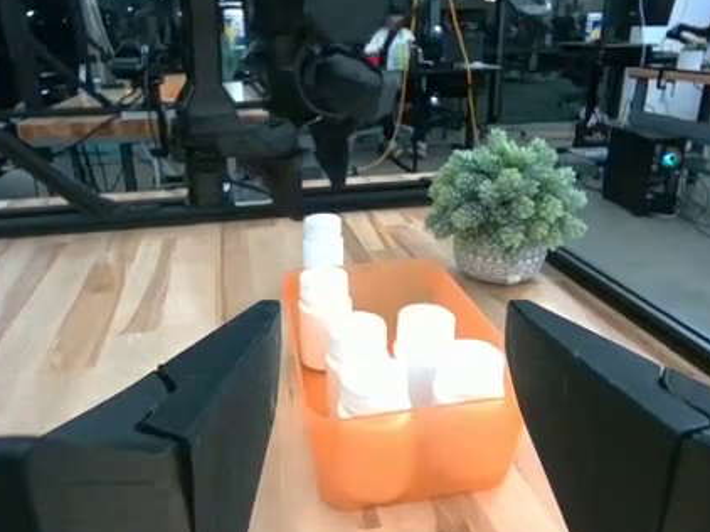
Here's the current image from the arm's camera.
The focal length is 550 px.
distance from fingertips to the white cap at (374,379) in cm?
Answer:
20.4 centimetres
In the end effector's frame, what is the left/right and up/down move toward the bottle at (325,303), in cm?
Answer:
left 3.0 centimetres, then down 12.9 centimetres
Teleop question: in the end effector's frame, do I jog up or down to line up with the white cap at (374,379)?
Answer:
down
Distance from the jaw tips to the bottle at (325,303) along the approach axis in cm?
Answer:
26.0 centimetres
